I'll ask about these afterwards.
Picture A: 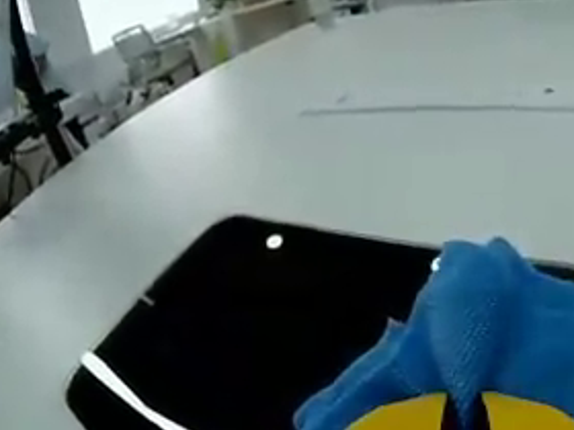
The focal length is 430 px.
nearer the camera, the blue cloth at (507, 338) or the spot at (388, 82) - the blue cloth at (507, 338)
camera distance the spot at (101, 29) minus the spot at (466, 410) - 408.3 centimeters
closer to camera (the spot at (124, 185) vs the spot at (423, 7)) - the spot at (124, 185)
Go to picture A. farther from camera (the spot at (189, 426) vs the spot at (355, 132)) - the spot at (355, 132)
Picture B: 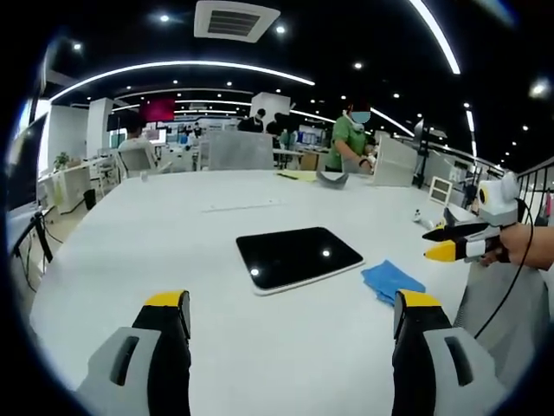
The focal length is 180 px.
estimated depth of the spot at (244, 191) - 70.6 centimeters
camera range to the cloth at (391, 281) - 28.1 centimeters
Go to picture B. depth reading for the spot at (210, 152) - 102.3 centimeters
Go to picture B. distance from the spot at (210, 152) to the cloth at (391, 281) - 111.2 centimeters
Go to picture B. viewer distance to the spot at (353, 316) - 22.1 centimeters
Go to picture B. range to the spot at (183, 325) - 6.9 centimeters
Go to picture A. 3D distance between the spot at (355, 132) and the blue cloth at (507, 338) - 25.4 centimeters
